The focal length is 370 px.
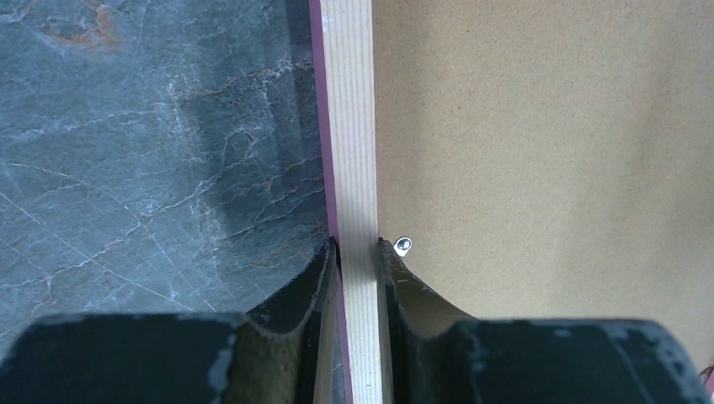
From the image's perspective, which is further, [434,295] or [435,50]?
[435,50]

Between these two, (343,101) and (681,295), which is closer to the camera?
(343,101)

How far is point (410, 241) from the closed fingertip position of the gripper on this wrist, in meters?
0.030

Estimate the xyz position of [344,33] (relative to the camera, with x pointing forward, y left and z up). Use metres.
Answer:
(0.113, 0.006, 0.053)

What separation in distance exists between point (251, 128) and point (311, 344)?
89mm

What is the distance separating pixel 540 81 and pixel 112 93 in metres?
0.160

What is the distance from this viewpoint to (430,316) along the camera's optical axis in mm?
75

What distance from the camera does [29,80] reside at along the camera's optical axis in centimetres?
10.4

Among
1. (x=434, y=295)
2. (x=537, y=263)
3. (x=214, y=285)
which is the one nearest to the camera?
(x=434, y=295)

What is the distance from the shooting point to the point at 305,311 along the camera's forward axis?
0.260 ft

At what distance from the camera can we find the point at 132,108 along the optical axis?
11.5 centimetres

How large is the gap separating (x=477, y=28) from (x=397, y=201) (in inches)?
2.89

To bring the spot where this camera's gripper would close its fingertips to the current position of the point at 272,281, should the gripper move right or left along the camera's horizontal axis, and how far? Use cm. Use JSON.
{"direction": "left", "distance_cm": 3.7}

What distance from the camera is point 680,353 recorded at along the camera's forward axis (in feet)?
0.105

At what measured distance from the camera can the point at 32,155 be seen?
0.368 ft

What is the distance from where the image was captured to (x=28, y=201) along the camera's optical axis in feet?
0.384

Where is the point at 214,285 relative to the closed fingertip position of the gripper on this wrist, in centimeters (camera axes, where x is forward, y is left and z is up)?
(0.1, 6.0, -1.6)

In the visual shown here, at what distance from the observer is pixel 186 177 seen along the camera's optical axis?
0.129 meters

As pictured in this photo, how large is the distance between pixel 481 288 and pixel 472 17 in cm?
13.2

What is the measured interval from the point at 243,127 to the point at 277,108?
13 mm

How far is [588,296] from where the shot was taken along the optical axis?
22.7 centimetres

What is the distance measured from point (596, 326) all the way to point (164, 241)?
0.141 m

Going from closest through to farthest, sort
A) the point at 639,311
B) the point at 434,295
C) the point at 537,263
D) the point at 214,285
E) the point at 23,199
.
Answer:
the point at 434,295 < the point at 23,199 < the point at 214,285 < the point at 537,263 < the point at 639,311

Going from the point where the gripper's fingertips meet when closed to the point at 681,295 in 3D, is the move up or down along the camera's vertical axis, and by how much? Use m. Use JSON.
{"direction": "down", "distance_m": 0.048}

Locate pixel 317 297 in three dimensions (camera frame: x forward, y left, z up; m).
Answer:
(0.088, 0.011, -0.023)

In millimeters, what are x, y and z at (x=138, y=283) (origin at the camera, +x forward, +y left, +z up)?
(140, 87, -31)

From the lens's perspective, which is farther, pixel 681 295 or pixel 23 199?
pixel 681 295
